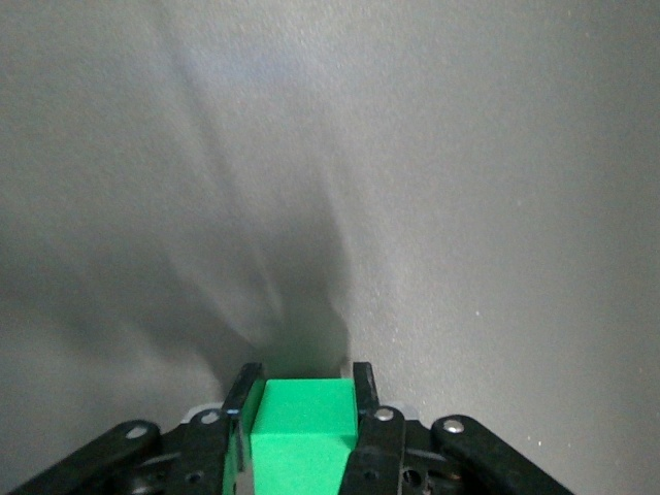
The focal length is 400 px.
Operator: depth from camera for pixel <394, 206>
Robot: 158 mm.
Operator: how far is pixel <93, 459> from pixel <375, 466> in real life
Robot: 70 mm.
Operator: Give the pixel coordinates of the green cube. Answer "unknown" if you can't see it.
Robot: <301, 423>
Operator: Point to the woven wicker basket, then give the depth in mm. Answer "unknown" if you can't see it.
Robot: unknown
